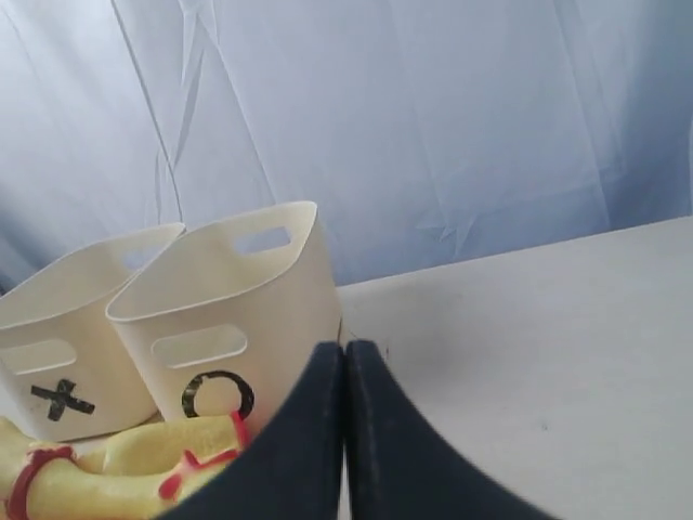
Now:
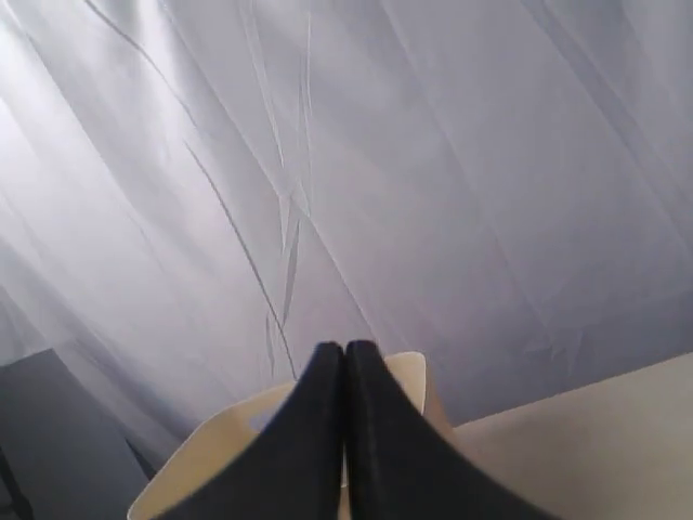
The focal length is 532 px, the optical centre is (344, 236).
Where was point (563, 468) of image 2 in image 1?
[433, 325]
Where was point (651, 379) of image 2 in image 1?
[530, 258]
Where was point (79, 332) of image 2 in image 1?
out of view
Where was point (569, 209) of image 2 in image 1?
[491, 86]
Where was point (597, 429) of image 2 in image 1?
[471, 295]
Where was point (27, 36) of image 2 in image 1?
out of view
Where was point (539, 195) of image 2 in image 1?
[466, 65]
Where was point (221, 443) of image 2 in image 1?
[88, 276]
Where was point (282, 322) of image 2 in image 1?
[173, 165]
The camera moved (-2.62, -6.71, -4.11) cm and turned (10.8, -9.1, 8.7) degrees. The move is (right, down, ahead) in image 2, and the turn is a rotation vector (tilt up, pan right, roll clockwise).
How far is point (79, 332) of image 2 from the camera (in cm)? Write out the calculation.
In image 1: out of view, so can't triangulate
Estimated depth ≈ 105.5 cm
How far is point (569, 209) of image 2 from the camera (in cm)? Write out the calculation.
In image 1: (491, 86)
Lens distortion: small
Without the rotation = (491, 86) rotated by (-10.8, 9.1, -8.7) degrees = (561, 158)
Disparity in y = 158 - 209 = -51 px
Pixels from centre = 158 - 236 = -78 px
Depth = (focal length * move down - pixels from centre * move ahead) / disparity = (532 * (-6.71) - (-78) * (-4.11)) / (-51) = (-3569.72 - 320.58) / (-51) = -3890.3 / (-51) = 76.3 cm
